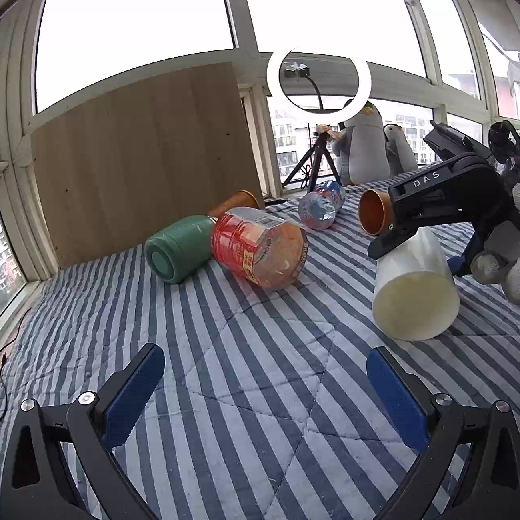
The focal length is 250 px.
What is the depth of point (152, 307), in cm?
29.5
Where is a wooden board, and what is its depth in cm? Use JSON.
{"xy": [152, 152], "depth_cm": 47.3}
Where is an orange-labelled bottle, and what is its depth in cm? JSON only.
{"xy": [263, 248], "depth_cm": 25.0}
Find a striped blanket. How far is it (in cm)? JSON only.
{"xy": [263, 419], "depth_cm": 15.0}
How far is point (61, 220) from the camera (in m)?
0.441
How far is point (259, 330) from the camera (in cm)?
23.2
